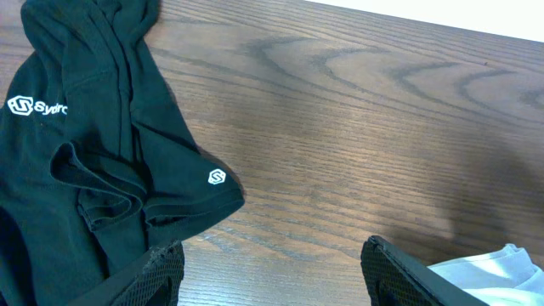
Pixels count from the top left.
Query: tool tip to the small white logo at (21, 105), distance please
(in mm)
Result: approximately 348 mm
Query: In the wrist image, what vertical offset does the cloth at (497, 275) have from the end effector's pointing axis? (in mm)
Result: down: 163 mm
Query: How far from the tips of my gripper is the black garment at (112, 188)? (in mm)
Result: approximately 224 mm
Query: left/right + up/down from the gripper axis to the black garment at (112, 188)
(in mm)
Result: left: 152 mm / down: 72 mm
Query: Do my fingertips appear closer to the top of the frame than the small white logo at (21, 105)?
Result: no
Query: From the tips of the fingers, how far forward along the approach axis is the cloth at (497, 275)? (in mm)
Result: approximately 125 mm
